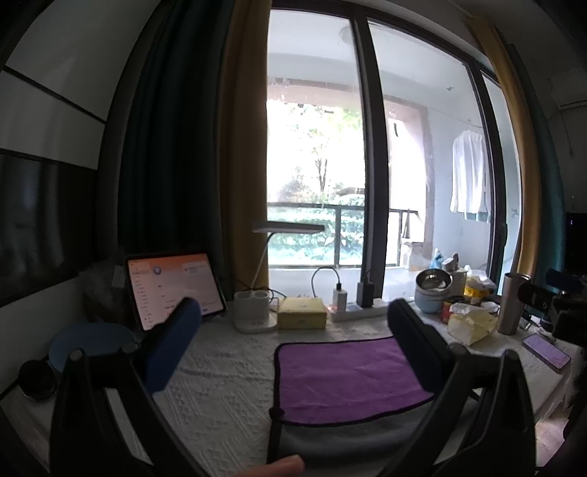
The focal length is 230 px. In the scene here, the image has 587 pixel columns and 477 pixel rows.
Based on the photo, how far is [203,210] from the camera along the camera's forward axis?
0.559 metres

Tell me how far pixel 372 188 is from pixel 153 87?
0.821 metres

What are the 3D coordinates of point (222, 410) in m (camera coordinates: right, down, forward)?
(-0.099, 0.248, 0.240)

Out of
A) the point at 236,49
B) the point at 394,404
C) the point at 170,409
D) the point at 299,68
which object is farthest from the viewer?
the point at 299,68

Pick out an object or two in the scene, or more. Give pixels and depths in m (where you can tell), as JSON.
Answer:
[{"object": "white desk lamp", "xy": [256, 312], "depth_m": 0.537}, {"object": "white textured tablecloth", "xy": [228, 371], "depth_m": 0.336}, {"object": "yellow tissue box", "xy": [301, 312], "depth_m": 0.519}, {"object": "purple towel", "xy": [345, 378], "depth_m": 0.325}, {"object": "lit tablet", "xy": [172, 286], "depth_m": 0.472}, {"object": "phone", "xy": [545, 352]}]

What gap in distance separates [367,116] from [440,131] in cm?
106.2

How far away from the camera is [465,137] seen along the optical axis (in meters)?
1.435

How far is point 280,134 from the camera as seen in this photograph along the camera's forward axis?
2.445ft

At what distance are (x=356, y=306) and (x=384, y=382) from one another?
312 millimetres

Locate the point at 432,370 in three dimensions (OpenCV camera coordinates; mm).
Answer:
(53, 50, 61)

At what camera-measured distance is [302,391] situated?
0.968 ft

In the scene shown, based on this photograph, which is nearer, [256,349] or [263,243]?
[256,349]

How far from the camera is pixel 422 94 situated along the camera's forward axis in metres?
1.037

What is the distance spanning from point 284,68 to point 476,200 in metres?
1.823

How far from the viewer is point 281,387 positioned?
0.304 metres

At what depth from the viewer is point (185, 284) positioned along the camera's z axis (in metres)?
0.503

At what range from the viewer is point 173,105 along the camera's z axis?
1.662 feet

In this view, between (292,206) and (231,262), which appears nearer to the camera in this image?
(231,262)
